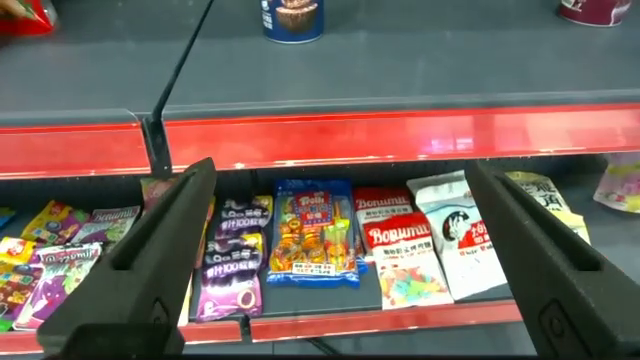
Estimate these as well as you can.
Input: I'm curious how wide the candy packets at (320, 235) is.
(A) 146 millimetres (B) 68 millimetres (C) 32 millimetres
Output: A
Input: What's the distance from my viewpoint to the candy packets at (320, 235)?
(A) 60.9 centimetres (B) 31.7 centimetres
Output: A
